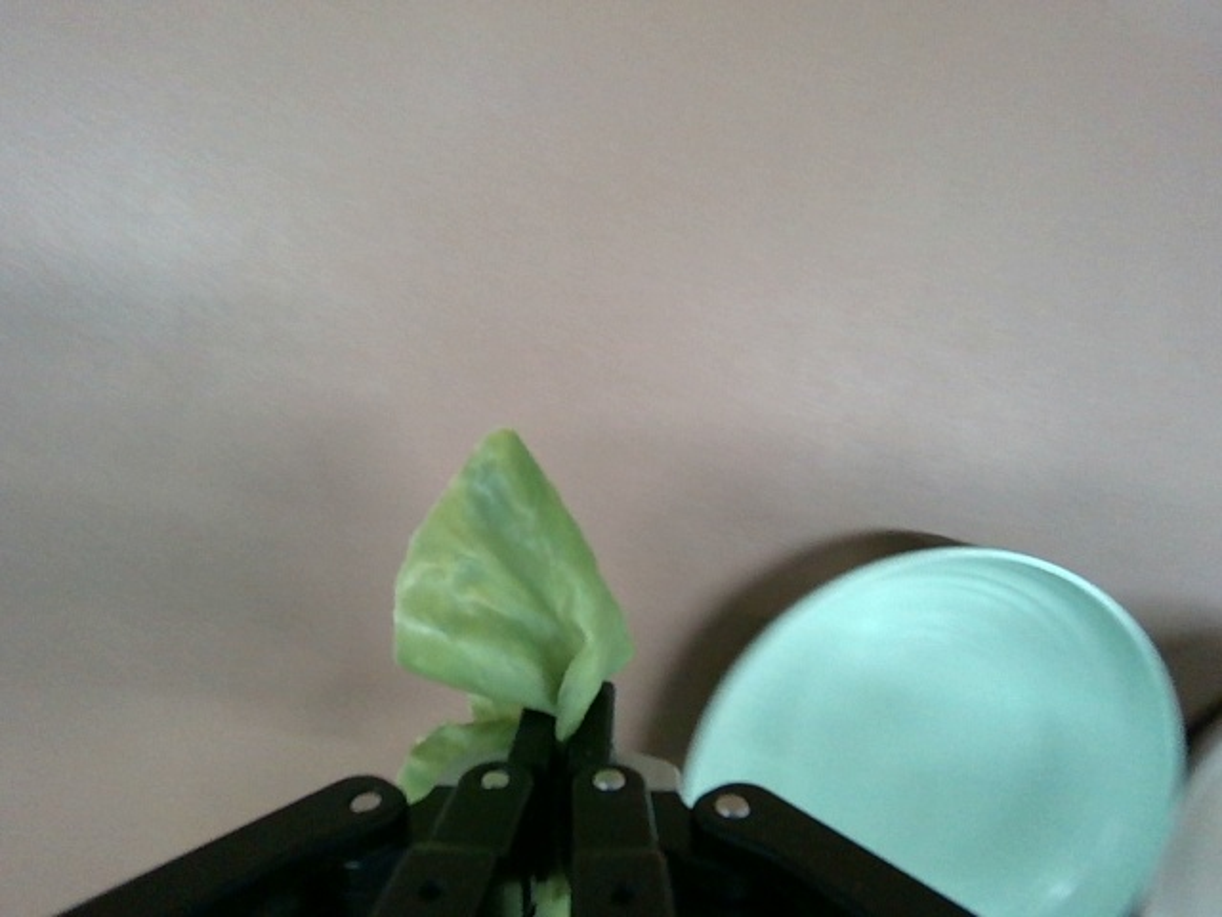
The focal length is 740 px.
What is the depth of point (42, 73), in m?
0.224
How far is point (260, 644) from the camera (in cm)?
25.6
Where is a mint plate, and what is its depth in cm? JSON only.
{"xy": [955, 726], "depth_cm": 28.3}
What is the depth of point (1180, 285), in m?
0.280
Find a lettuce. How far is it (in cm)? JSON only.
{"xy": [499, 593], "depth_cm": 13.3}
